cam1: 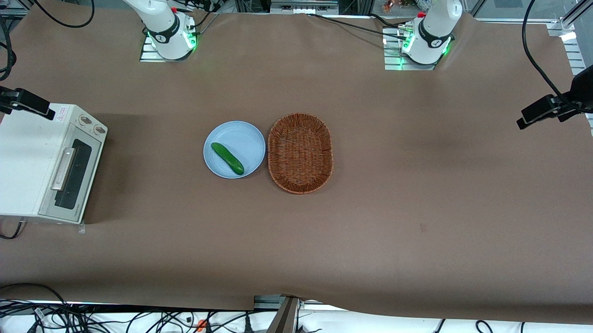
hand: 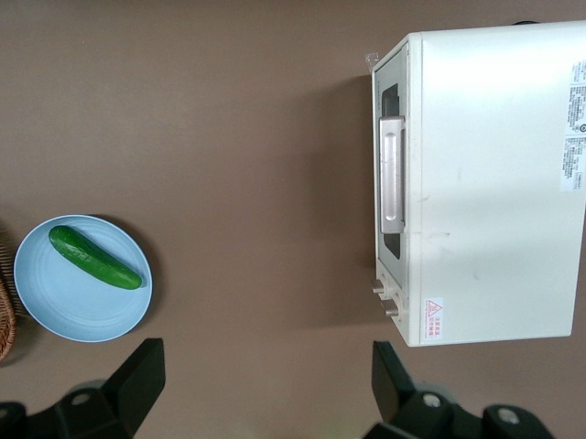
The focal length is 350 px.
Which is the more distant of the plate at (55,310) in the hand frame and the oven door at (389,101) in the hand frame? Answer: the plate
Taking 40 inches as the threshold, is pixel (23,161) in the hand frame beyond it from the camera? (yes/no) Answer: no
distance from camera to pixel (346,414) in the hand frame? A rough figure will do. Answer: 27 inches
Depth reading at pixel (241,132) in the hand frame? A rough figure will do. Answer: 22 inches
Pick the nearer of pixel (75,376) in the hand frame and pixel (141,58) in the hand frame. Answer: pixel (141,58) in the hand frame
